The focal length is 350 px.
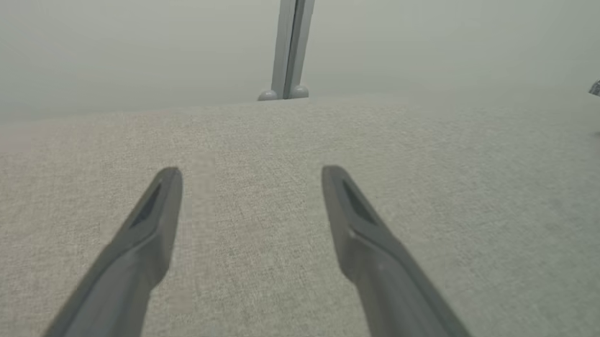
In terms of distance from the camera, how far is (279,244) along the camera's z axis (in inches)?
8.28

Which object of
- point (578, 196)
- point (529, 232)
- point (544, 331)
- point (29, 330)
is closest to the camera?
point (29, 330)

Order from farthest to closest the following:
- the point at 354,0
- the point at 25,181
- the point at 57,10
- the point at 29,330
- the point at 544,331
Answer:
1. the point at 354,0
2. the point at 57,10
3. the point at 25,181
4. the point at 544,331
5. the point at 29,330

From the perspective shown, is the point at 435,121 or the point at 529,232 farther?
the point at 435,121

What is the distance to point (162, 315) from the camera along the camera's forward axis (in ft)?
0.54

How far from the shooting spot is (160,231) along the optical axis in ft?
0.25

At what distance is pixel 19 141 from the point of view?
0.27 metres

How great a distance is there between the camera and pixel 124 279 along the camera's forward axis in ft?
0.21

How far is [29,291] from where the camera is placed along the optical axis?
0.16 metres

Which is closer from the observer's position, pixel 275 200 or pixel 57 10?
pixel 275 200

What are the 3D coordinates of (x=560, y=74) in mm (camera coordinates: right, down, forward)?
(710, -259, 1004)

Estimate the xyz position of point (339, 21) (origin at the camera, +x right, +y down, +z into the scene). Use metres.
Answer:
(0.075, -0.285, 0.673)

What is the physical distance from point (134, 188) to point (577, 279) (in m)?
0.29

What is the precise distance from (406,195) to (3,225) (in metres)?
0.27

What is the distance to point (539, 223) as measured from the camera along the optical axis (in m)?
0.27

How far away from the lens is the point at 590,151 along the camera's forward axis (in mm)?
389

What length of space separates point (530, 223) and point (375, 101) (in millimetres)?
211

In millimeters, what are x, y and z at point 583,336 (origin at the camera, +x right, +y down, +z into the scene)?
(149, 89, 198)

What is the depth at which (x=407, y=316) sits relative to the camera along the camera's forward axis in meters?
0.07

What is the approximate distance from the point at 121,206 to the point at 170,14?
17.09 inches

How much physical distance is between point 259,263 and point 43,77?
0.54 meters

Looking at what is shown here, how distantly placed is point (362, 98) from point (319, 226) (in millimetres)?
250

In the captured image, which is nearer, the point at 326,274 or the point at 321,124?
the point at 326,274
